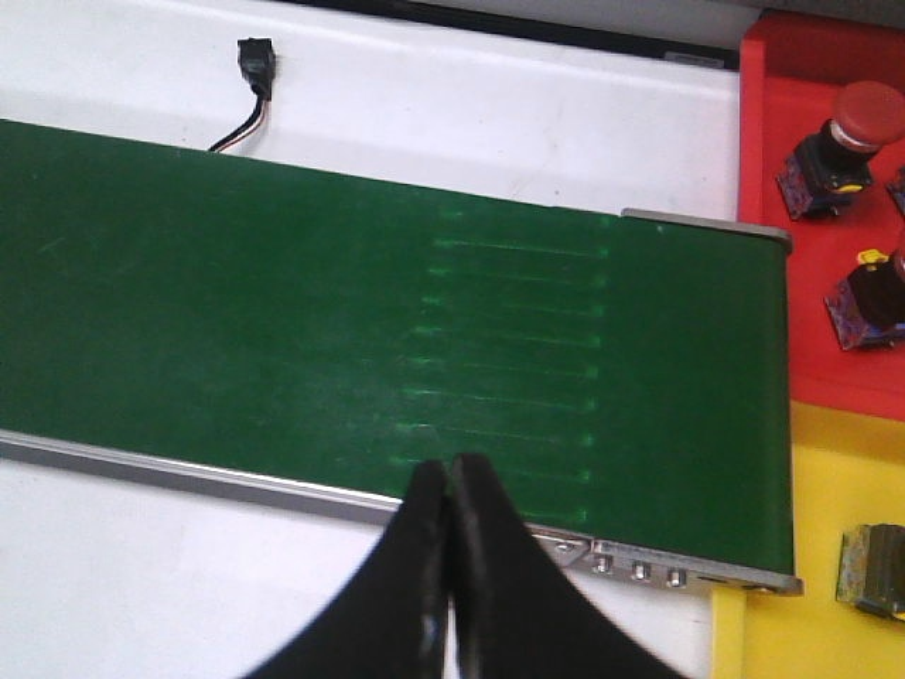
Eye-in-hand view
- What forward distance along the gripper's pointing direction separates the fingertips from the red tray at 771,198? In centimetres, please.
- 31.2 centimetres
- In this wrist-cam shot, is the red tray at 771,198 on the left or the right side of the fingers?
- right
